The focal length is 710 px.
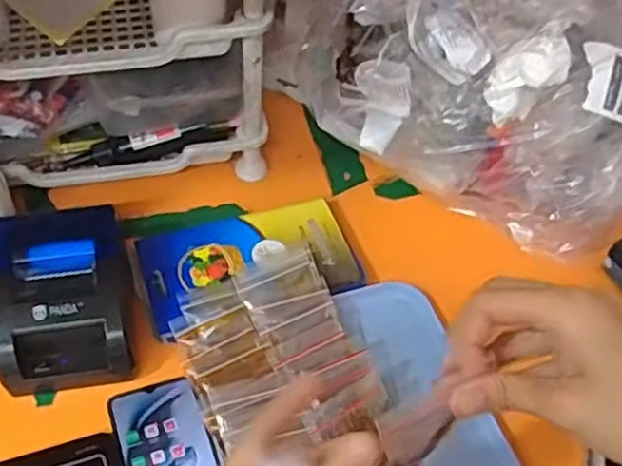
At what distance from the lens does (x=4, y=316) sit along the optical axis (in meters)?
0.56

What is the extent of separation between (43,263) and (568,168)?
46.2 cm

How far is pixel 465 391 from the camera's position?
35.7 cm

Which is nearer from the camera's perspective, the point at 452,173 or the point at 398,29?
the point at 398,29

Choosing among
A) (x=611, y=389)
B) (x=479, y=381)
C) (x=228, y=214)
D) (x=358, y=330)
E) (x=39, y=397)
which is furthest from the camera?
(x=228, y=214)

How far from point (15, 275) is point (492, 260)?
1.433 feet

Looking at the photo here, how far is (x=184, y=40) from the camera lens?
61.6 centimetres

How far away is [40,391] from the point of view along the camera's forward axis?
1.920 ft

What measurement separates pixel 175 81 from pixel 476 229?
0.32 m

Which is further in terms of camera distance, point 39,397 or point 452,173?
point 452,173

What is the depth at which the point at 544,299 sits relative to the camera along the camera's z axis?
0.34 meters

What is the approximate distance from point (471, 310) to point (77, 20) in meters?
0.47

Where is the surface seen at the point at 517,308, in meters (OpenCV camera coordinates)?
(0.098, 0.037, 0.346)

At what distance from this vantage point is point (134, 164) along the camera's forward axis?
73.3cm

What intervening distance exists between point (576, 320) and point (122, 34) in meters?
0.50

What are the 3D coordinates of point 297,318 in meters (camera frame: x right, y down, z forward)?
(-0.013, 0.074, 0.615)

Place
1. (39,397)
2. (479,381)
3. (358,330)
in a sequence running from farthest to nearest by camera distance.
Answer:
(358,330) → (39,397) → (479,381)

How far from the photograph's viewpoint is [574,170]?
65.3 centimetres

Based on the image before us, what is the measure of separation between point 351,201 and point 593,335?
0.45 m

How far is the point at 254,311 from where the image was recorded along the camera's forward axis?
2.019ft

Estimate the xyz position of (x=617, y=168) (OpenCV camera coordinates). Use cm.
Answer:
(26.4, -5.3, 64.8)

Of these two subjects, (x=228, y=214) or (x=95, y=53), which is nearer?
(x=95, y=53)

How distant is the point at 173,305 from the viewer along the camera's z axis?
0.62 meters
